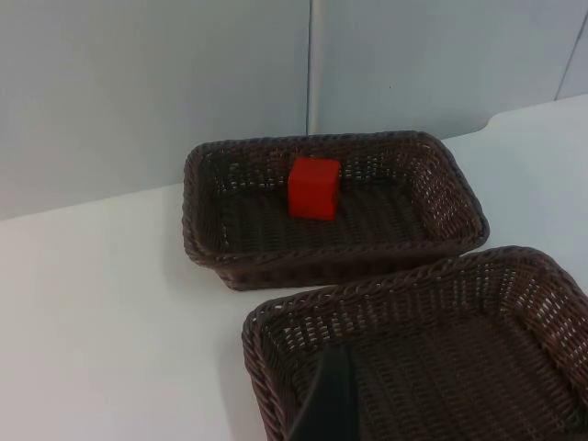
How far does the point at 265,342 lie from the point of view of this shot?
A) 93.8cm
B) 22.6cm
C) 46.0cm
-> C) 46.0cm
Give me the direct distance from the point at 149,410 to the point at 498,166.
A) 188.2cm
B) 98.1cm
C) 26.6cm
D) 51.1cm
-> D) 51.1cm
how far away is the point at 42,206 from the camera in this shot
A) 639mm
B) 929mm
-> A) 639mm
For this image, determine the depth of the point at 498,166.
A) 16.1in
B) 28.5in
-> B) 28.5in
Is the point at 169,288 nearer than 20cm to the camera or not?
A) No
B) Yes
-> A) No
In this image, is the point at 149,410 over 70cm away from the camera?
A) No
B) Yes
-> A) No
